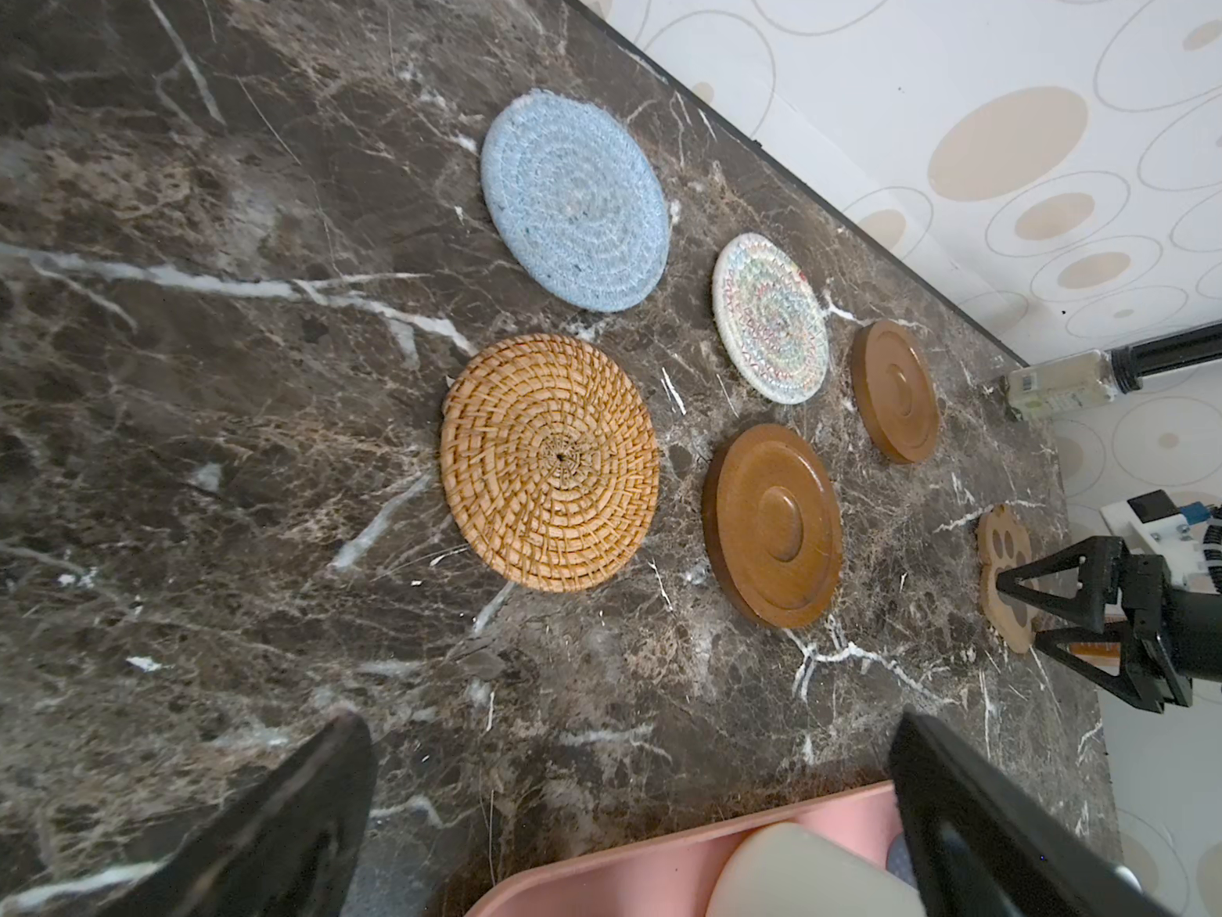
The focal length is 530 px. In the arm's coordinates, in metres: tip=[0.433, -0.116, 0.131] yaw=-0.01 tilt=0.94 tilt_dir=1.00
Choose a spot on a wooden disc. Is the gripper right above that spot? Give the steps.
Wooden disc: pixel (774, 540)
Spot straight below the gripper: (428, 684)
Offset right in the image ≈ 0.183 m
Offset up in the image ≈ 0.060 m
Image right, in the arm's axes = (cos(yaw), sin(yaw)) = (cos(-0.01), sin(-0.01)) = (1.000, -0.010)
Image up, in the arm's axes = (-sin(yaw), cos(yaw)) = (0.010, 1.000)
Move = offset right × image right + offset up × image up = 0.183 × (1.000, -0.010) + 0.060 × (0.010, 1.000) = (0.184, 0.058) m
Target = tip + move = (0.433, -0.116) + (0.184, 0.058) = (0.617, -0.058) m
Distance to move = √(0.184² + 0.058²) = 0.193 m
Lined up (within 0.02 m)? 0.193 ≥ 0.02, so no
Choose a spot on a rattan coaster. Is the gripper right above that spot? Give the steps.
Rattan coaster: pixel (550, 462)
Spot straight below the gripper: (428, 684)
Offset right in the image ≈ 0.040 m
Offset up in the image ≈ 0.080 m
Image right, in the arm's axes = (cos(yaw), sin(yaw)) = (cos(-0.01), sin(-0.01)) = (1.000, -0.010)
Image up, in the arm's axes = (-sin(yaw), cos(yaw)) = (0.010, 1.000)
Move = offset right × image right + offset up × image up = 0.040 × (1.000, -0.010) + 0.080 × (0.010, 1.000) = (0.041, 0.080) m
Target = tip + move = (0.433, -0.116) + (0.041, 0.080) = (0.474, -0.036) m
Distance to move = √(0.041² + 0.080²) = 0.090 m
Lined up (within 0.02 m)? 0.090 ≥ 0.02, so no
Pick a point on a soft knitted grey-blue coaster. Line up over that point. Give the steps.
Soft knitted grey-blue coaster: pixel (571, 185)
Spot straight below the gripper: (428, 684)
Offset right in the image ≈ 0.042 m
Offset up in the image ≈ 0.211 m
Image right, in the arm's axes = (cos(yaw), sin(yaw)) = (cos(-0.01), sin(-0.01)) = (1.000, -0.010)
Image up, in the arm's axes = (-sin(yaw), cos(yaw)) = (0.010, 1.000)
Move = offset right × image right + offset up × image up = 0.042 × (1.000, -0.010) + 0.211 × (0.010, 1.000) = (0.044, 0.211) m
Target = tip + move = (0.433, -0.116) + (0.044, 0.211) = (0.477, 0.095) m
Distance to move = √(0.044² + 0.211²) = 0.216 m
Already lined up (within 0.02 m)? 0.216 ≥ 0.02, so no
